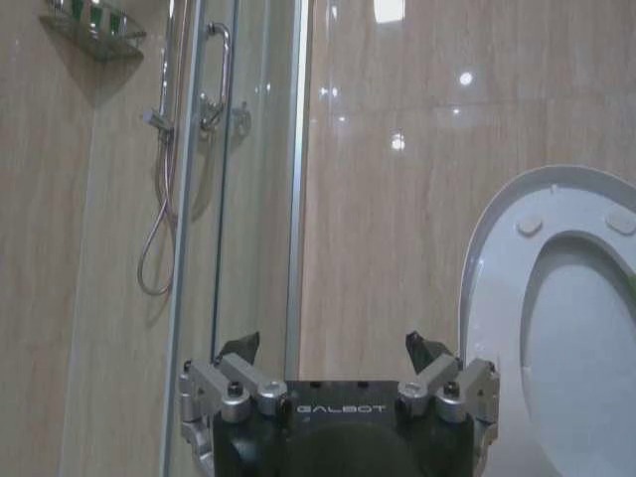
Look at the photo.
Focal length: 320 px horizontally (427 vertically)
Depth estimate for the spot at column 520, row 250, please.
roughly 56.3 cm
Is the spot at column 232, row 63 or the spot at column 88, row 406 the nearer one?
the spot at column 232, row 63
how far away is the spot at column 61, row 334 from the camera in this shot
roughly 111.5 cm
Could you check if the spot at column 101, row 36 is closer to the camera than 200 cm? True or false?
true
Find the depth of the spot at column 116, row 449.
roughly 107.4 cm
